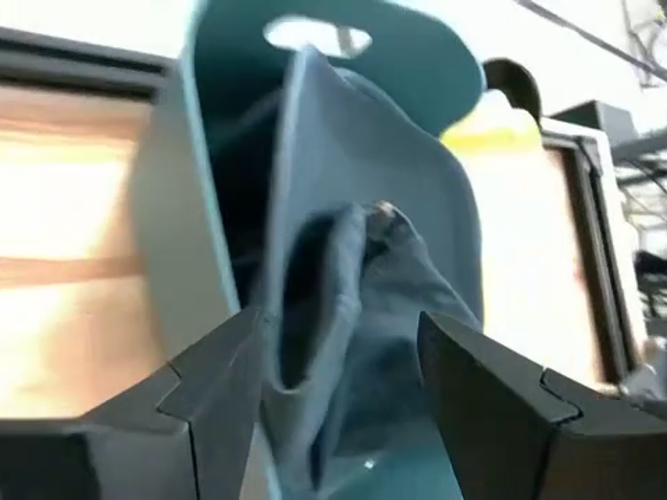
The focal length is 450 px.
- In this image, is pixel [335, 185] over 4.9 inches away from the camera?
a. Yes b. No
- a
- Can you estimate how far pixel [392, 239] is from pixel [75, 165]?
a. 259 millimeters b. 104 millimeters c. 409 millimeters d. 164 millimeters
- d
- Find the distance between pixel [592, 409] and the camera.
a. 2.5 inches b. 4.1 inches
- a
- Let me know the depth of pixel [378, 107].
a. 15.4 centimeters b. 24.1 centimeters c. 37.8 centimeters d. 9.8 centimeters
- b
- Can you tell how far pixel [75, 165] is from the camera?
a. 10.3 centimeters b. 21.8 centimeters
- b
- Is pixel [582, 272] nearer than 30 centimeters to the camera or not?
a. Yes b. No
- b
